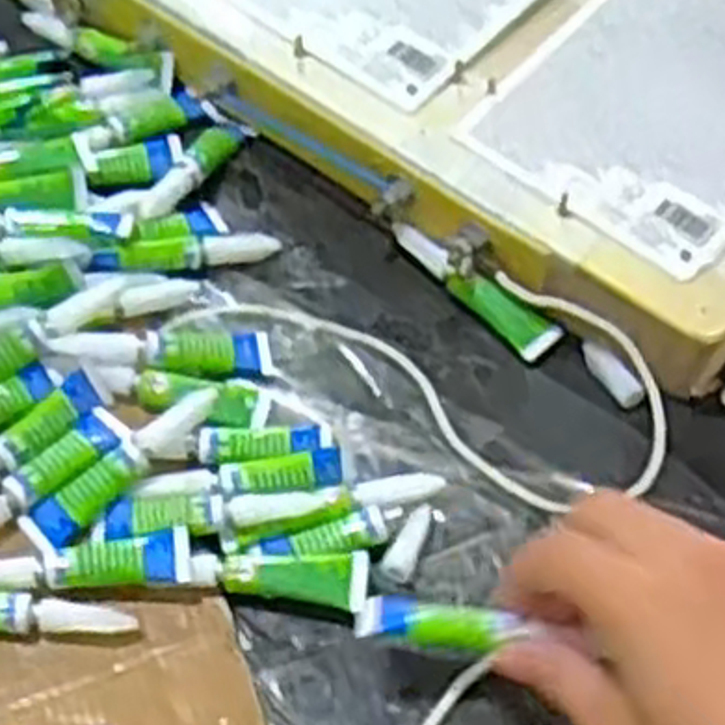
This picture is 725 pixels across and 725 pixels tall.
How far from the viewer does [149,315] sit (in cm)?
52.2

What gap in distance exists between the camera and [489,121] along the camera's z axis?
551mm

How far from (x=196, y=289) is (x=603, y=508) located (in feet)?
0.67

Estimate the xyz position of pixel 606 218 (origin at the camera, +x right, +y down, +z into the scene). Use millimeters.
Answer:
(94, -55, 523)

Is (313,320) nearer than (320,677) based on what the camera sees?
No

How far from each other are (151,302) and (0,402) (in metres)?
0.07

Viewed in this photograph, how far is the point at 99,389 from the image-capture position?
493 millimetres

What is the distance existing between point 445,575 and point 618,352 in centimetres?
11.9

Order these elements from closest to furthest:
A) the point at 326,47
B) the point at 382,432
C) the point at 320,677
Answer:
the point at 320,677 → the point at 382,432 → the point at 326,47

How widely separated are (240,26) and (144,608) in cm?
25.8

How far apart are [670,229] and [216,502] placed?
0.670ft

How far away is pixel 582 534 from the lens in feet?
1.29

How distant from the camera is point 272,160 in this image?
23.17 inches

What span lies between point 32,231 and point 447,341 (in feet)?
0.55

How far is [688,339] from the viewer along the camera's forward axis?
0.50m

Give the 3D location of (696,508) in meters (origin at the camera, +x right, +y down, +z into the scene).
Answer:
(0.123, 0.054, 0.487)

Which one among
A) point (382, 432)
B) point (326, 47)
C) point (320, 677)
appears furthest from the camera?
point (326, 47)

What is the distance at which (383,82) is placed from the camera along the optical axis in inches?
22.20

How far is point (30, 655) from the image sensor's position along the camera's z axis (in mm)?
439

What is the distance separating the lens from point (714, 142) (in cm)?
54.3

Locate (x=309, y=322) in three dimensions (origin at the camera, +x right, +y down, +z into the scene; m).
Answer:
(-0.021, -0.015, 0.530)

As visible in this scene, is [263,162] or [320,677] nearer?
[320,677]

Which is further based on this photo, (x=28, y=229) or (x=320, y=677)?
(x=28, y=229)
